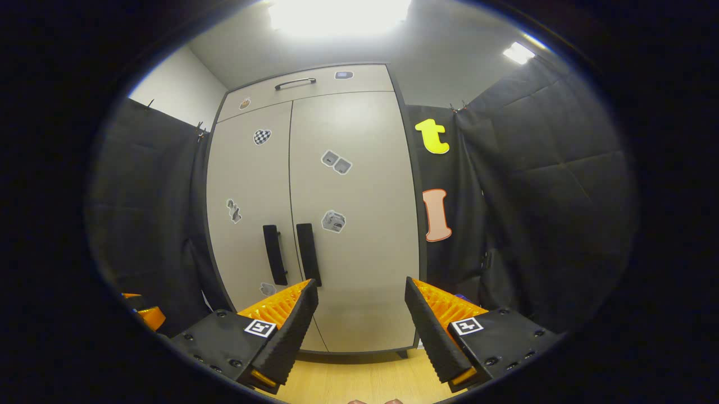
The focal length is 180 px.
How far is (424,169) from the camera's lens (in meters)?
0.934

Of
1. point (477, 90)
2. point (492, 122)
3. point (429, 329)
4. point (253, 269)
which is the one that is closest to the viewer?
point (429, 329)

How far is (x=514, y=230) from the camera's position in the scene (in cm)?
64.5

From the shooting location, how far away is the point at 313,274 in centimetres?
31.0

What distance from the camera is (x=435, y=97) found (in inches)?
40.08

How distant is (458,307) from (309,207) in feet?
1.018

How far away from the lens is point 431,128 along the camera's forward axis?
0.965 meters

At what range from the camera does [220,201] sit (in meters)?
0.333

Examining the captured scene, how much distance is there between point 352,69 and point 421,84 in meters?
1.045

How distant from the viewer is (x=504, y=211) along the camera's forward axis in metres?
0.722

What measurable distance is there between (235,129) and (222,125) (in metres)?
0.070

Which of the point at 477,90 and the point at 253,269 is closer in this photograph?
the point at 253,269

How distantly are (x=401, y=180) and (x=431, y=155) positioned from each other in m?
0.743

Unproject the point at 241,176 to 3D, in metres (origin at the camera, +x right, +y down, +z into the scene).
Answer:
(-0.269, -0.075, 0.338)

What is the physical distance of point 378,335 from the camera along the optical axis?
33.5 centimetres

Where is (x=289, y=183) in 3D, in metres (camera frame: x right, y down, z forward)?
(-0.145, -0.052, 0.343)

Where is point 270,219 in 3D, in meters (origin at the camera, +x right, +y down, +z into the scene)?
(-0.186, 0.032, 0.337)

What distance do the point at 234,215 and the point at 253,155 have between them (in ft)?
0.523

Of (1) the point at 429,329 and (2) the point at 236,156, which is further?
(2) the point at 236,156

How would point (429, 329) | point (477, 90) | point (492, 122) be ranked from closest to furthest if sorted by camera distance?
point (429, 329) → point (492, 122) → point (477, 90)

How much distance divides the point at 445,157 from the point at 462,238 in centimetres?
55.1

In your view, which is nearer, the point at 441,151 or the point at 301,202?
the point at 301,202

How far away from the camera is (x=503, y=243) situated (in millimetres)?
739
